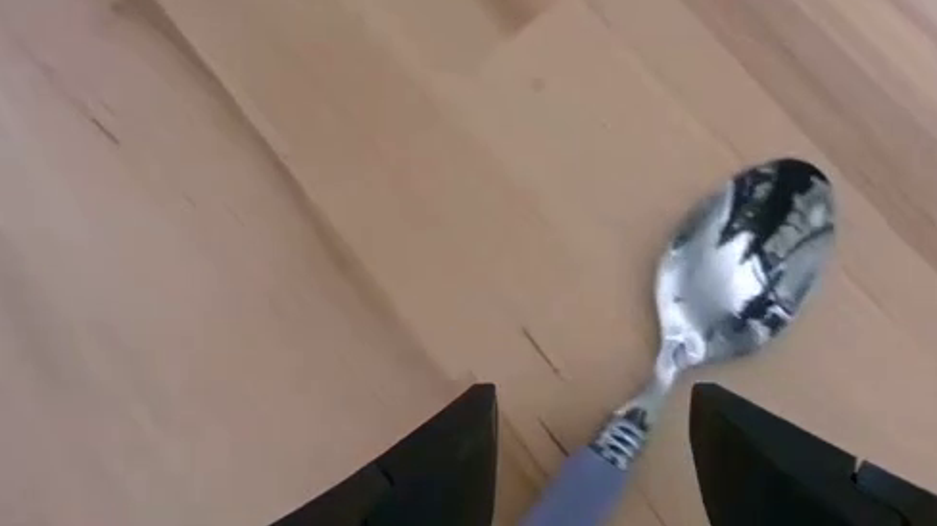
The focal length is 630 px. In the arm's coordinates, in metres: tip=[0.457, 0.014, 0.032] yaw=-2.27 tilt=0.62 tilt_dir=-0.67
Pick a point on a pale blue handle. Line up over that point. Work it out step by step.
Pale blue handle: pixel (559, 517)
Going straight down, the gripper lands at: (593, 421)
Gap right in the image: about -0.008 m
Gap up in the image: about -0.021 m
Image right, in the arm's axes = (cos(yaw), sin(yaw)) = (cos(-2.27), sin(-2.27)) = (-0.644, -0.765)
Image up, in the arm's axes = (-sin(yaw), cos(yaw)) = (0.765, -0.644)
Move = gap right * image right + gap up * image up = -0.008 * (-0.644, -0.765) + (-0.021) * (0.765, -0.644) = (-0.011, 0.020) m
New position = tip + move = (0.457, 0.014) + (-0.011, 0.020) = (0.446, 0.034) m
Distance to move = sqrt((-0.011)^2 + 0.020^2) = 0.023 m
Lined up to begin with (within 0.02 m)? 0.023 >= 0.02, so no
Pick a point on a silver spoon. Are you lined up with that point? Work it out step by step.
Silver spoon: pixel (745, 273)
Going straight down, the gripper lands at: (593, 421)
Gap right in the image: about 0.033 m
Gap up in the image: about 0.030 m
Image right, in the arm's axes = (cos(yaw), sin(yaw)) = (cos(-2.27), sin(-2.27)) = (-0.644, -0.765)
Image up, in the arm's axes = (-sin(yaw), cos(yaw)) = (0.765, -0.644)
Move = gap right * image right + gap up * image up = 0.033 * (-0.644, -0.765) + 0.030 * (0.765, -0.644) = (0.002, -0.045) m
New position = tip + move = (0.457, 0.014) + (0.002, -0.045) = (0.459, -0.031) m
Distance to move = sqrt(0.002^2 + (-0.045)^2) = 0.045 m
Lined up (within 0.02 m)? 0.045 >= 0.02, so no
